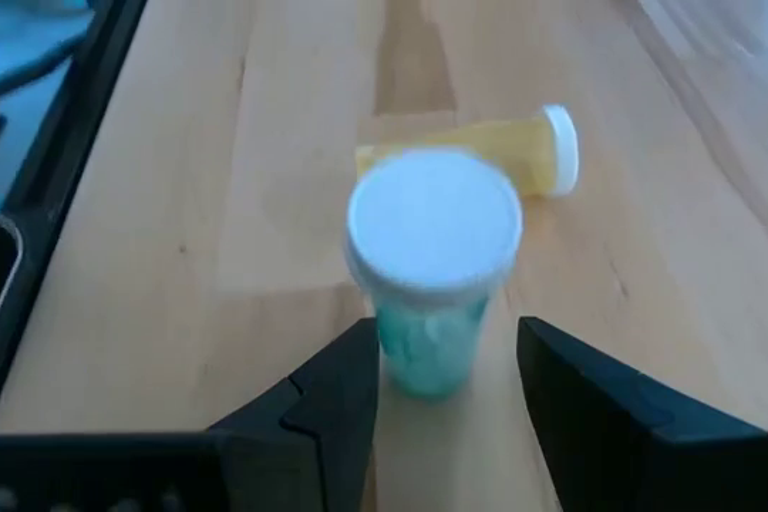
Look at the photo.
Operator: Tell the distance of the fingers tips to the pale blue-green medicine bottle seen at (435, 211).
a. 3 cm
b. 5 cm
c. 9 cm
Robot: b.
